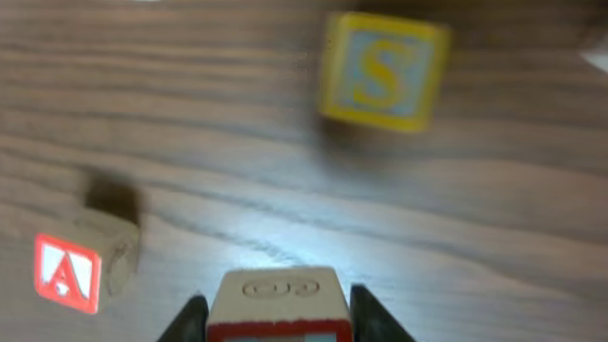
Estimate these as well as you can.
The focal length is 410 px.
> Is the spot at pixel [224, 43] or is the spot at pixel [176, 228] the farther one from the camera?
The spot at pixel [176, 228]
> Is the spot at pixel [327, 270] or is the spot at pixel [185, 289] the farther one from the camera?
The spot at pixel [185, 289]
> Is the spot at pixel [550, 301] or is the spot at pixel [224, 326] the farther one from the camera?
The spot at pixel [550, 301]
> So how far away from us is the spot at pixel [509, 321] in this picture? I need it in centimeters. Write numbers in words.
Seventeen centimetres
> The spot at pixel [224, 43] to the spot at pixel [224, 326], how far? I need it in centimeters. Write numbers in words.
Eleven centimetres
